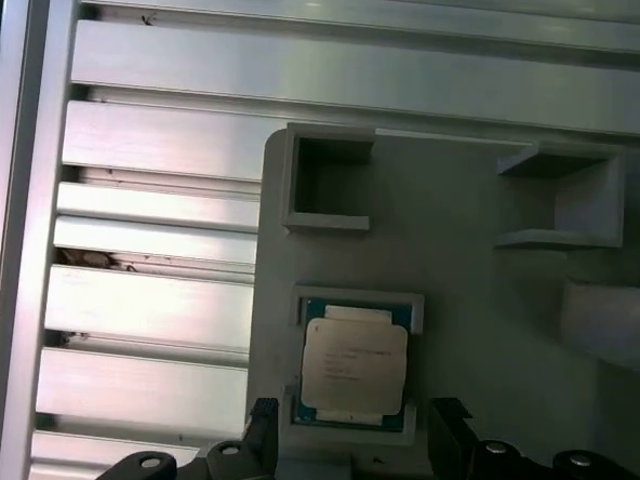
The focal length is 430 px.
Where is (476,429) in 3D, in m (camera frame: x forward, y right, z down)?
(0.119, 0.044, 0.054)

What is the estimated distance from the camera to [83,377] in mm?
203

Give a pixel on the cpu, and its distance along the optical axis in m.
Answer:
[354,361], 0.179 m

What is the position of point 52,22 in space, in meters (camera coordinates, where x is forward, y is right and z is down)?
(0.209, -0.129, -0.105)

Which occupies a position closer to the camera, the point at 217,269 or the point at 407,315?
the point at 407,315

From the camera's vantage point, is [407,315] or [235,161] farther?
[235,161]

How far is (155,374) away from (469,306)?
0.150 metres

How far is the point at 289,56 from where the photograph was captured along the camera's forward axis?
206 mm

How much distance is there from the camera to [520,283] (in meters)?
0.192

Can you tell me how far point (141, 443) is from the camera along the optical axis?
0.199 metres

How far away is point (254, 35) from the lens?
207 millimetres

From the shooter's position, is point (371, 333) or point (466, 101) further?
point (466, 101)

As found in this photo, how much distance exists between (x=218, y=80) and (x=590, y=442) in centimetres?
24.1

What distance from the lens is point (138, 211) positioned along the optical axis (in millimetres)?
206

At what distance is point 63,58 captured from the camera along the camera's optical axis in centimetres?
20.8

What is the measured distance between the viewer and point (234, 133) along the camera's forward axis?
0.205m

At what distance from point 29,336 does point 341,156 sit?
0.170m

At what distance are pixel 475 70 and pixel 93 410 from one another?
0.799 feet

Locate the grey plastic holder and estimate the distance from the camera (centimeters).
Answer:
(492,308), 19.2 centimeters
